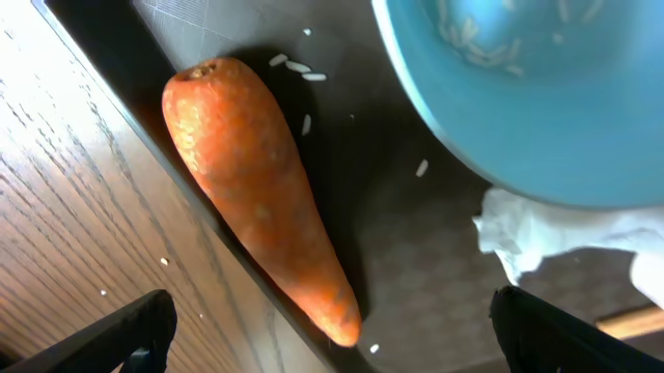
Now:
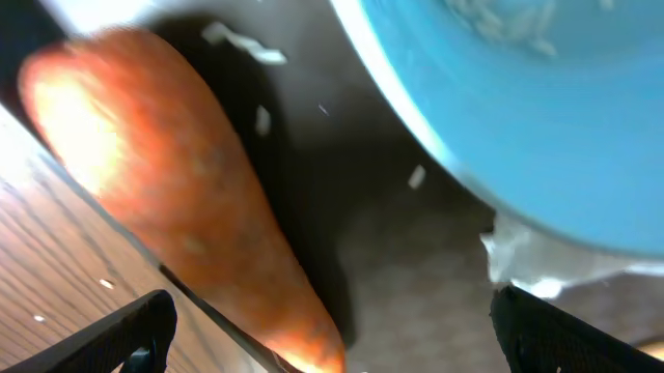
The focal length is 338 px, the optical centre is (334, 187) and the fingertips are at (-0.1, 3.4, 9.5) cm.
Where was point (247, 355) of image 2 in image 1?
[276, 324]
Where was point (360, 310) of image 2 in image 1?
[373, 284]
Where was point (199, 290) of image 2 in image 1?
[261, 250]
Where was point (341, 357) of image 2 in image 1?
[359, 324]
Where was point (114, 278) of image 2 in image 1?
[171, 256]
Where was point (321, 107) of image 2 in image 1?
[349, 114]
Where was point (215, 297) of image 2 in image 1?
[271, 257]
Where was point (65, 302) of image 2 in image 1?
[127, 277]
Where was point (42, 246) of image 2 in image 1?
[117, 227]
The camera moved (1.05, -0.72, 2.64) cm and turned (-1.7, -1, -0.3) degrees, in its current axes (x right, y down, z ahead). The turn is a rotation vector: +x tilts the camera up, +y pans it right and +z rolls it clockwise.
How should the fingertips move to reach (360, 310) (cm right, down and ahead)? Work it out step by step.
Match in image 1: (373, 284)
Lens distortion: small
Without the rotation = (373, 284) rotated by (1.7, 1, 0.3) degrees = (378, 274)
Parallax in y = 274 - 310 = -36 px
Pixels from centre = 274 - 187 = 87 px
Depth = (focal length · move down - pixels from centre · move ahead) / parallax = (338 · (-0.72) - 87 · 2.64) / (-36) = (-243.36 - 229.68) / (-36) = -473.04 / (-36) = 13.1 cm
Right of the camera = (x - centre x) · depth / focal length = (360 - 334) · 13.1 / 338 = 1.0 cm
Down from the camera = (y - centre y) · depth / focal length = (310 - 187) · 13.1 / 338 = 4.8 cm
Offset = (right, down, depth) - fingertips = (1.0, 4.8, 13.1) - (-0.1, 3.4, 9.5) = (1.1, 1.4, 3.6) cm
Between the fingers? no
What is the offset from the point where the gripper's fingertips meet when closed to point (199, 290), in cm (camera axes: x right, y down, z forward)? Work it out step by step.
Match in image 1: (261, 250)
Lens distortion: small
Without the rotation = (261, 250) rotated by (1.7, 1, 0.3) degrees = (267, 239)
Parallax in x = 267 - 199 = 68 px
Pixels from centre = 267 - 334 = -67 px
Depth = (focal length · move right - pixels from centre · move ahead) / parallax = (338 · 1.05 - (-67) · 2.64) / 68 = (354.9 - (-176.88)) / 68 = 531.78 / 68 = 7.8 cm
Right of the camera = (x - centre x) · depth / focal length = (199 - 334) · 7.8 / 338 = -3.1 cm
Down from the camera = (y - centre y) · depth / focal length = (290 - 187) · 7.8 / 338 = 2.4 cm
Offset = (right, down, depth) - fingertips = (-3.1, 2.4, 7.8) - (-0.1, 3.4, 9.5) = (-3.0, -1.0, -1.7) cm
Between the fingers? maybe
